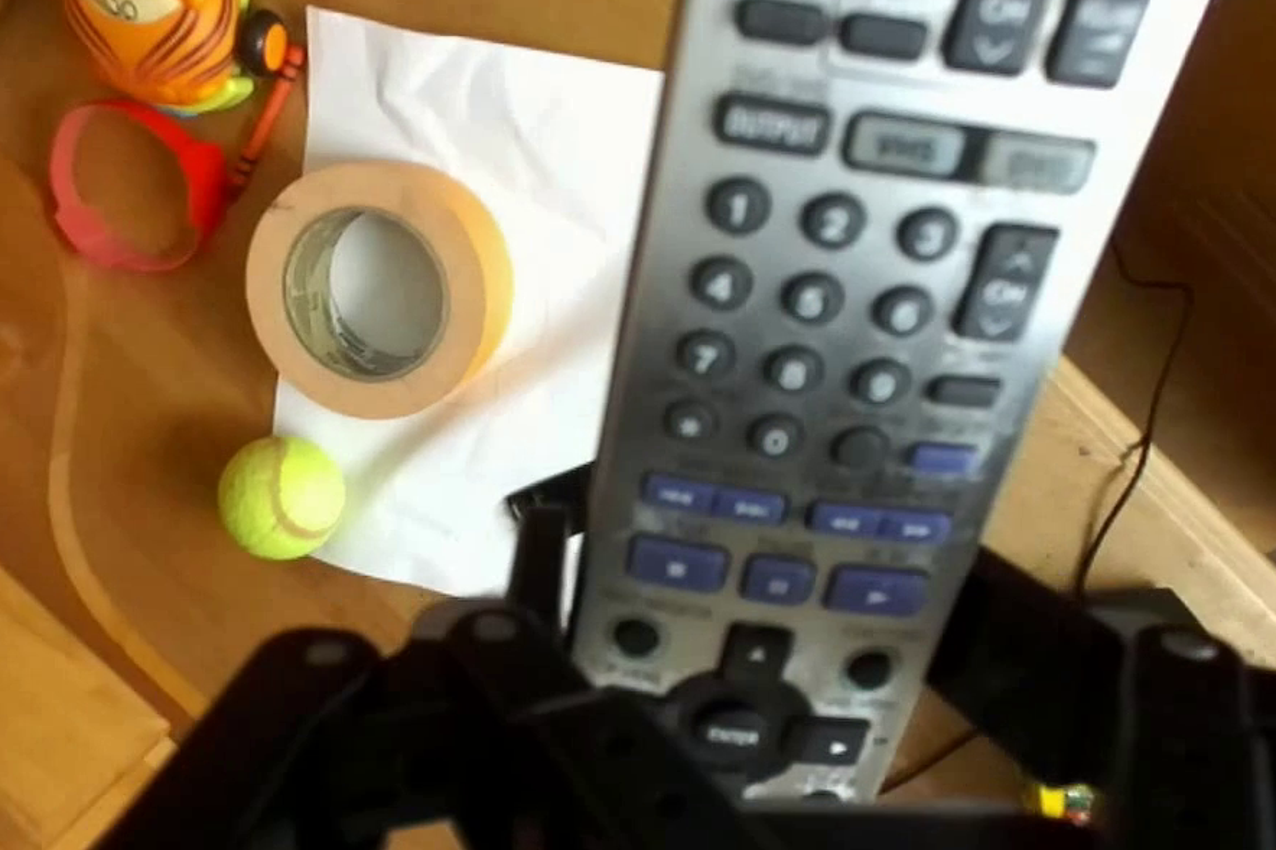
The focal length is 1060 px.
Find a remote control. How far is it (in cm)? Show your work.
Pixel: (800, 348)
Edges: (640, 219), (1042, 386)
Span in pixels = √((1042 - 640)² + (386 - 219)²) = 435 px
Actual span ≈ 5.0 cm
Depth = focal length × actual span / span in pixels = 1060 × 5.0 / 435 = 12.2 cm
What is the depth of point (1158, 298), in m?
0.72
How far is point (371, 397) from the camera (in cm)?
49.1
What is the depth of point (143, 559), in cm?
59.8
